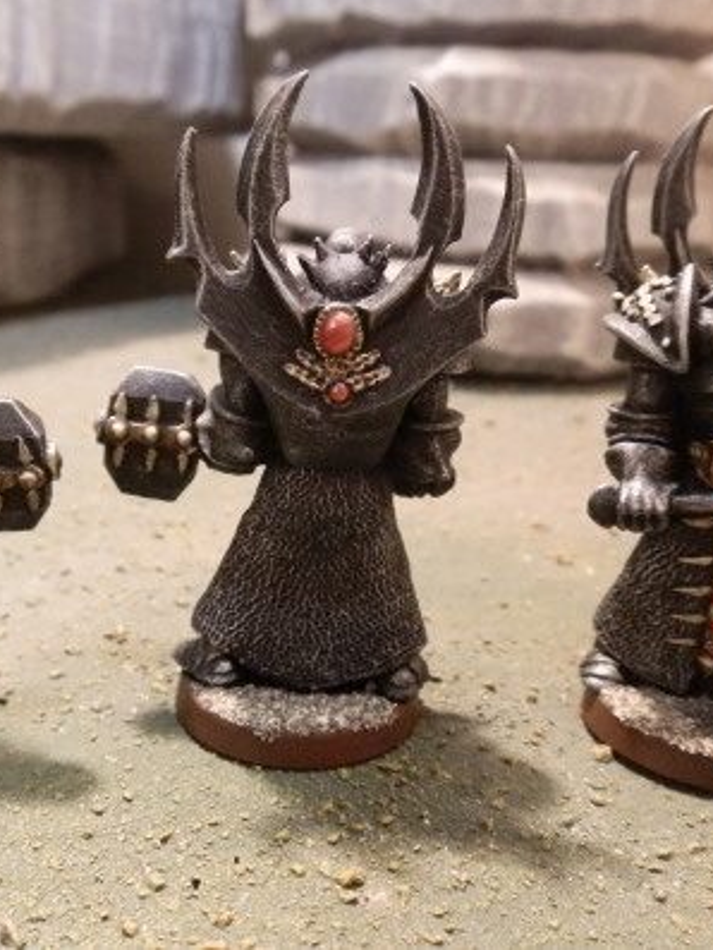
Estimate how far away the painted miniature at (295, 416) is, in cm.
10.1
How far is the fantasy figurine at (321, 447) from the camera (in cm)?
10.1
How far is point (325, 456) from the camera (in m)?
0.088
